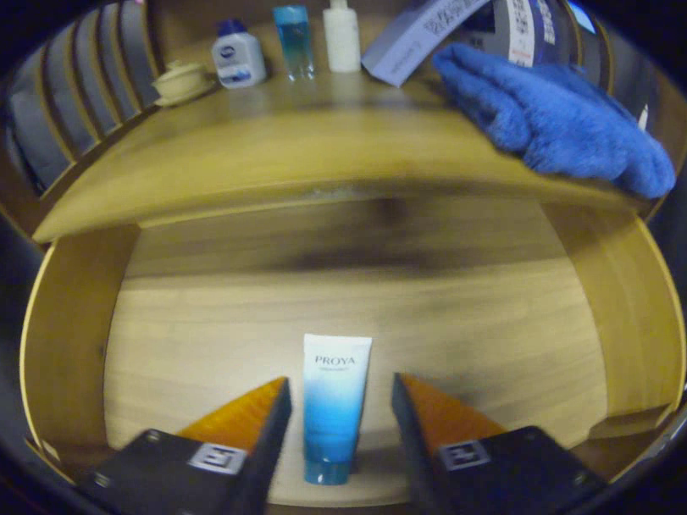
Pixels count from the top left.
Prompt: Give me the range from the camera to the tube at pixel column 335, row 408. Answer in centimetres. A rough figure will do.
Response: Roughly 16 cm from the viewpoint.

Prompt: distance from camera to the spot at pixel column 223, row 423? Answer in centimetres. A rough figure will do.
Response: I'd say 8 cm.

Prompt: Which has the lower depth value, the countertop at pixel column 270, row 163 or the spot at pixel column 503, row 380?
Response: The countertop at pixel column 270, row 163, by the look of it.

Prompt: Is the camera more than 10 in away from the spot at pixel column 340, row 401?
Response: no

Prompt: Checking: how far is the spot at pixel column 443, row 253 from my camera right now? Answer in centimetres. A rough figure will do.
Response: Roughly 26 cm from the viewpoint.

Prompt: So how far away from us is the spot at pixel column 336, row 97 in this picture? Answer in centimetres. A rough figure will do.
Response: Its depth is about 22 cm.

